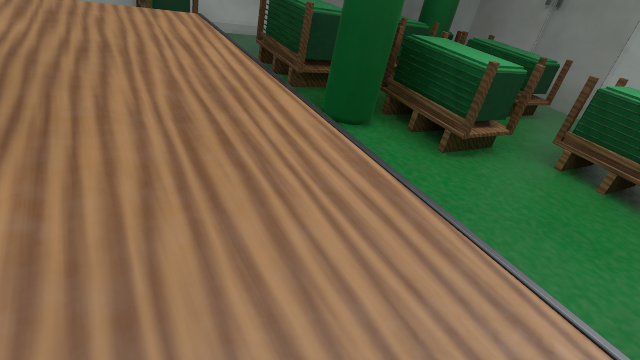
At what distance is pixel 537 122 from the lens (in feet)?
13.993

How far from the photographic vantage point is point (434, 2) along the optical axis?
4.737 meters

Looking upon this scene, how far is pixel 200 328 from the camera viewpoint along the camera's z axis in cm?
38.9

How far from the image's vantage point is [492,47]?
4.290 m

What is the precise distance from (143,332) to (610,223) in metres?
2.981

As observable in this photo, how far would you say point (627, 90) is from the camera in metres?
2.849

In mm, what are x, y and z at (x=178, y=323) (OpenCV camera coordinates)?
(-147, 149, 389)

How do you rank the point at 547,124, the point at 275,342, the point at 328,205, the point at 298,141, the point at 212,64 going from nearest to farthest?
1. the point at 275,342
2. the point at 328,205
3. the point at 298,141
4. the point at 212,64
5. the point at 547,124

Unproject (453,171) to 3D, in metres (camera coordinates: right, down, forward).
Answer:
(0.963, -0.061, 2.705)

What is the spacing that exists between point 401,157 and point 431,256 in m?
2.233

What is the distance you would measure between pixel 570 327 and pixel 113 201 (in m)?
0.645

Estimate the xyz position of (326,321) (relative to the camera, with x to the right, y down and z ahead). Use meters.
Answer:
(0.007, 0.161, 0.427)

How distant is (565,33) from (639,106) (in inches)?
104.69

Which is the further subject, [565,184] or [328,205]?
[565,184]

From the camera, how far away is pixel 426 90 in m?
3.107

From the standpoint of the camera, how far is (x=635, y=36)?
164.69 inches

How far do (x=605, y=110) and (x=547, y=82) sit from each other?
1.500 m

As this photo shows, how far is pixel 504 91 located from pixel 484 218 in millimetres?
1165

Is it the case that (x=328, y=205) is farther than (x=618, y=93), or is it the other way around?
(x=618, y=93)

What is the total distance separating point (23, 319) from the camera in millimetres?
361

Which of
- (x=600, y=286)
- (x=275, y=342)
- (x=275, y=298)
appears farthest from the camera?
(x=600, y=286)

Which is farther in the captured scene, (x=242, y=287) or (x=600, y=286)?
(x=600, y=286)

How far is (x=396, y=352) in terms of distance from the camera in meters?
0.410
